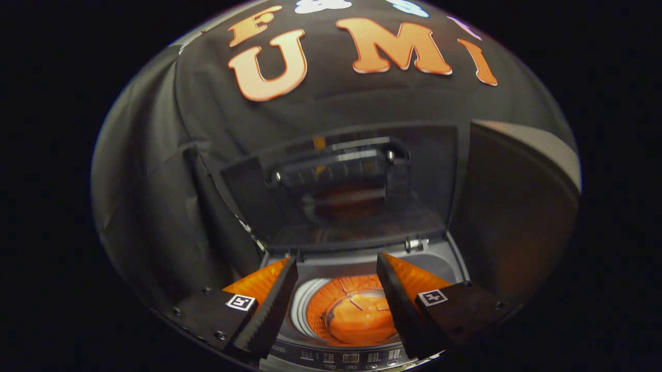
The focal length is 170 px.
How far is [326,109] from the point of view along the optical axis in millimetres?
473

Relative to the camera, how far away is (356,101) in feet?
1.460

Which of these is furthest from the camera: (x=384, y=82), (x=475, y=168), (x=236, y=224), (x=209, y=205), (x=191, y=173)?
(x=236, y=224)

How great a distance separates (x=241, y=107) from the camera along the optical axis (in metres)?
0.486

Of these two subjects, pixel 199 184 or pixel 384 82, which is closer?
pixel 384 82

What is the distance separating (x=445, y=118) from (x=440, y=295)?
60.1cm

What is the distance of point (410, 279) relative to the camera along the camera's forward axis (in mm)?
94

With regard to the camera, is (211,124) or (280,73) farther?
(211,124)

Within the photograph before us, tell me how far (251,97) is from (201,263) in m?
0.790

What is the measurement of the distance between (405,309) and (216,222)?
2.654 ft

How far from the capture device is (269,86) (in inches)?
16.95

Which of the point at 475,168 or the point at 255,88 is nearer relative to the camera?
the point at 475,168

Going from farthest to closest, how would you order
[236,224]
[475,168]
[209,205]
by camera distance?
[236,224], [209,205], [475,168]

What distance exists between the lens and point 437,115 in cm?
43.2

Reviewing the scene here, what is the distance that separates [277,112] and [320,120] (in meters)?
0.157

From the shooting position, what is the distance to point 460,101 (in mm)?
381

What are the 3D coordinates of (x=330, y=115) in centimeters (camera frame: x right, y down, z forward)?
(-1.7, -28.0, 48.3)

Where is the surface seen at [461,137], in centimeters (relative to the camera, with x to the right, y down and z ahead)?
(45.9, -23.1, 46.1)

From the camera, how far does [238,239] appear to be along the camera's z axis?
732 millimetres

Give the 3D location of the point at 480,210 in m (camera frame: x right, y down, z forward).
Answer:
(0.266, 0.037, 0.226)

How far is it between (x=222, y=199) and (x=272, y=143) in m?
0.367

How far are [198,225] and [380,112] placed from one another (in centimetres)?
82.8

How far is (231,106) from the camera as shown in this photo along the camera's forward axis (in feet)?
1.577
